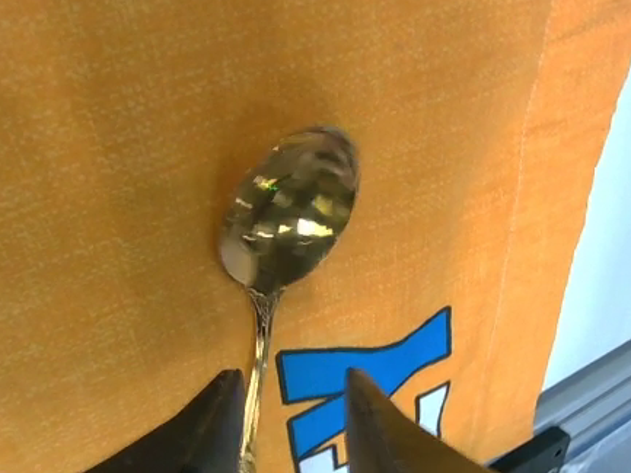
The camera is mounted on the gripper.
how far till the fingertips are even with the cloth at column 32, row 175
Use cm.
1.1 centimeters.

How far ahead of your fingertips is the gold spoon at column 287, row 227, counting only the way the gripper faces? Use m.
0.023 meters.

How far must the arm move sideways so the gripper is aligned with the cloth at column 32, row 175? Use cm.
Left: 5.2 centimeters.

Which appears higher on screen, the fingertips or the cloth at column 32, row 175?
The cloth at column 32, row 175.

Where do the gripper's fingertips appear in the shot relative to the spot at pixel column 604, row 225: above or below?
Below.

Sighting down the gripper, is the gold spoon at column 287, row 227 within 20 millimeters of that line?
No.

